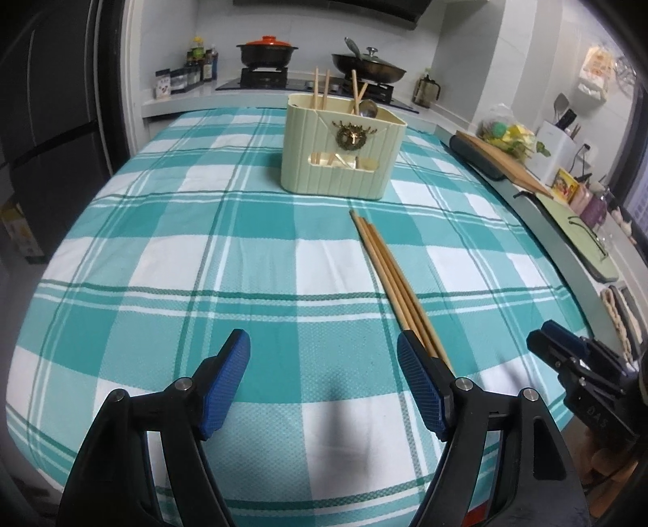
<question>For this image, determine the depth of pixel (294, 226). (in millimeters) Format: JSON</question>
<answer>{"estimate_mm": 290}</answer>
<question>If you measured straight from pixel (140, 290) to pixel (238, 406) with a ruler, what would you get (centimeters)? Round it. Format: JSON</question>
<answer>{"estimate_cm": 15}</answer>
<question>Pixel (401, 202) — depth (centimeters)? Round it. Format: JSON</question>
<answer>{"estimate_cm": 37}</answer>
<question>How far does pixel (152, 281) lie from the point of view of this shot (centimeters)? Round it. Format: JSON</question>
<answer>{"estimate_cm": 21}</answer>
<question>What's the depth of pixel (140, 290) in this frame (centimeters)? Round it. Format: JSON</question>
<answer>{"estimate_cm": 20}</answer>
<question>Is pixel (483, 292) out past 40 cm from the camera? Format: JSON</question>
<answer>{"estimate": false}</answer>
